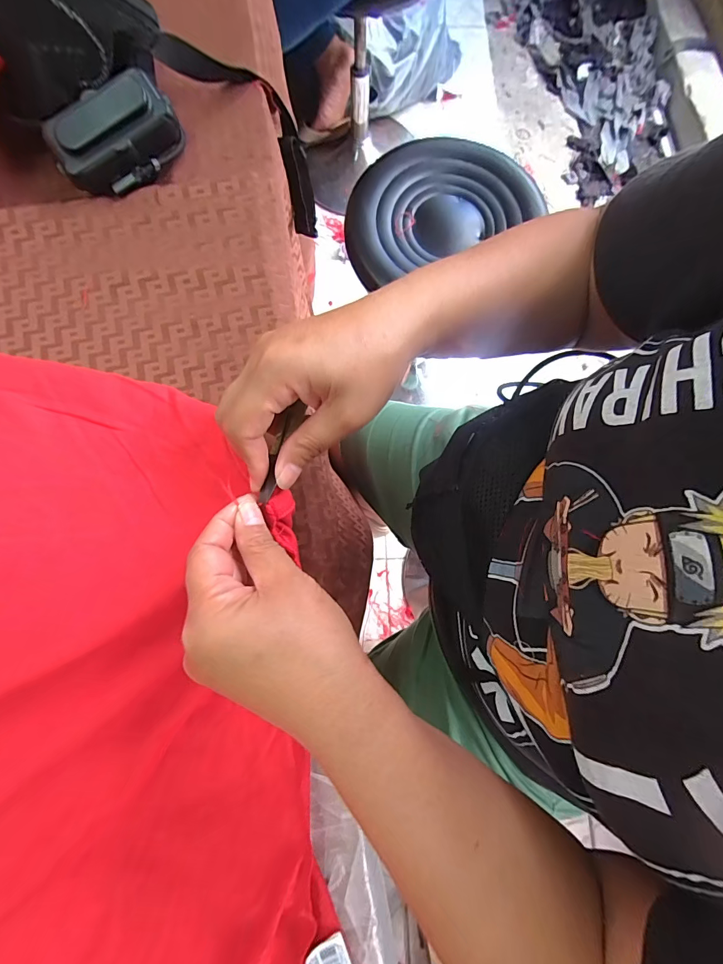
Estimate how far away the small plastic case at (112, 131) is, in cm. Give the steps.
Edges: (59, 170), (172, 106)
True size: about 11.5 cm
Size in the image = sqrt((172 - 59)^2 + (170 - 106)^2) = 130 px
Focal length: about 380 px
Depth = focal length * true size / size in the image = 380 * 11.5 / 130 = 33.6 cm
